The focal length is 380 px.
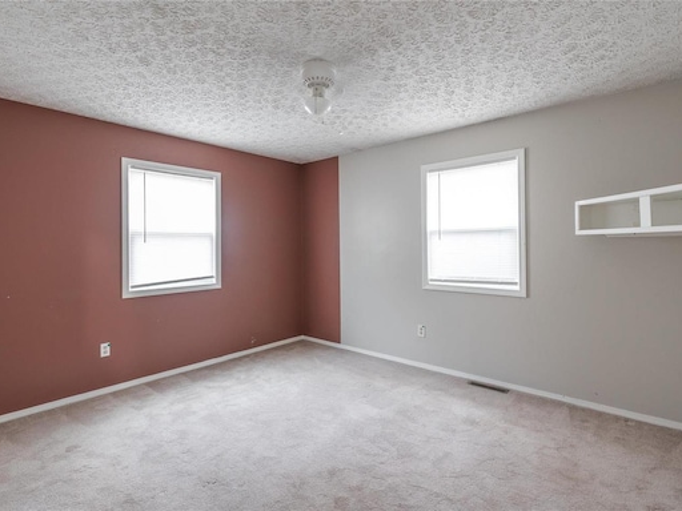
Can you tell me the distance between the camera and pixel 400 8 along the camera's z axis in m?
1.87

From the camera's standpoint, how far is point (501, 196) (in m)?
3.58

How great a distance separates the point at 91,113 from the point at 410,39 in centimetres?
279

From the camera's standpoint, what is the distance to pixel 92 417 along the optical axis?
9.67 ft

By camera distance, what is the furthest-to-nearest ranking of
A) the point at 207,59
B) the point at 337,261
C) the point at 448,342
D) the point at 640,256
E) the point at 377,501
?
the point at 337,261 > the point at 448,342 > the point at 640,256 > the point at 207,59 > the point at 377,501

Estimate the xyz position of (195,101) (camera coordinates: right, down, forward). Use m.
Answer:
(-1.17, -1.23, 3.01)

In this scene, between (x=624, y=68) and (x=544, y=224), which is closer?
(x=624, y=68)

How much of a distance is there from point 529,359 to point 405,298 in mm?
1367

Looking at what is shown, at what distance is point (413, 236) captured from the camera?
4.17 m

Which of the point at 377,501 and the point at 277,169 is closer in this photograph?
the point at 377,501

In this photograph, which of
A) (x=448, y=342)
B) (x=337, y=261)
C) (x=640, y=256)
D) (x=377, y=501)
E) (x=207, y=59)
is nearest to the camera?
(x=377, y=501)

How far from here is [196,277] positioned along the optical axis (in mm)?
4217

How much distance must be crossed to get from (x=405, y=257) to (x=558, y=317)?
1.60m

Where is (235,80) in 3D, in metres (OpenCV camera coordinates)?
(-0.75, -1.23, 2.65)

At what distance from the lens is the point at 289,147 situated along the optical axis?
4443 mm

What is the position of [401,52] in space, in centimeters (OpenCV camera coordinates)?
(37, -123, 230)

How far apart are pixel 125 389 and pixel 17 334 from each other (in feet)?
3.26

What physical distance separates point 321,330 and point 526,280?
108 inches

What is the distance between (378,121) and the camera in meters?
3.55

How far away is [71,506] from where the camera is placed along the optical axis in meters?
1.93

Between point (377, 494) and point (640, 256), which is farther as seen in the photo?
point (640, 256)

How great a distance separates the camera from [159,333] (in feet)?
12.6

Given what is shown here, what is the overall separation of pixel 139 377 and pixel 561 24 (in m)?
4.30
